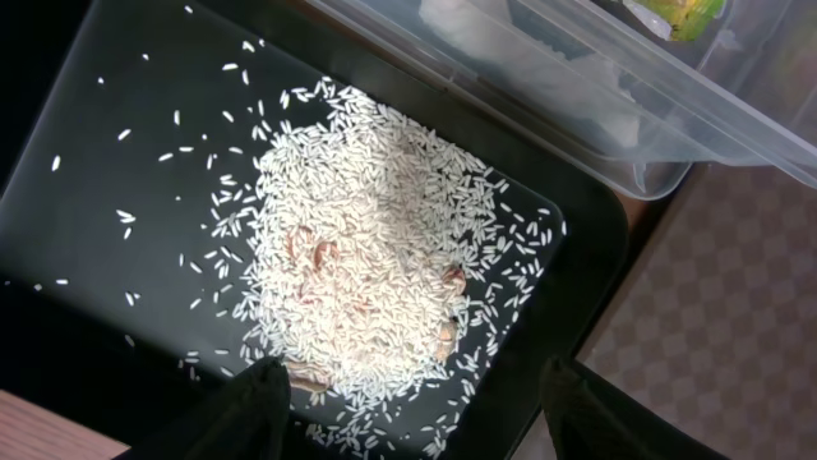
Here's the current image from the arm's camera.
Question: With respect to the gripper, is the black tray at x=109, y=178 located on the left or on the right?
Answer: left

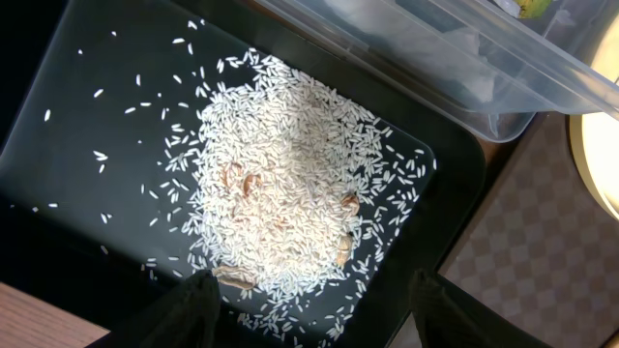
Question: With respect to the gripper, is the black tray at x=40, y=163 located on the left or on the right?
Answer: left

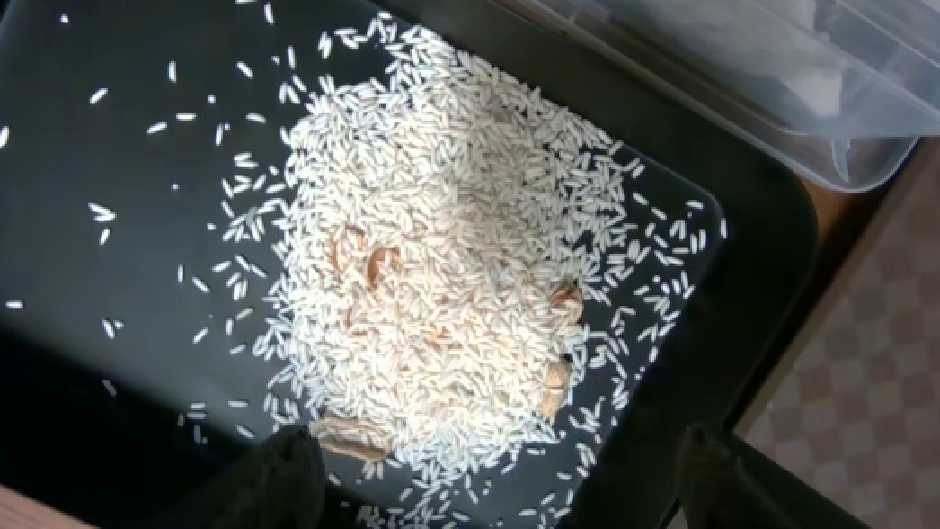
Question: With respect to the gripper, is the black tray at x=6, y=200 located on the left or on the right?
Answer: left

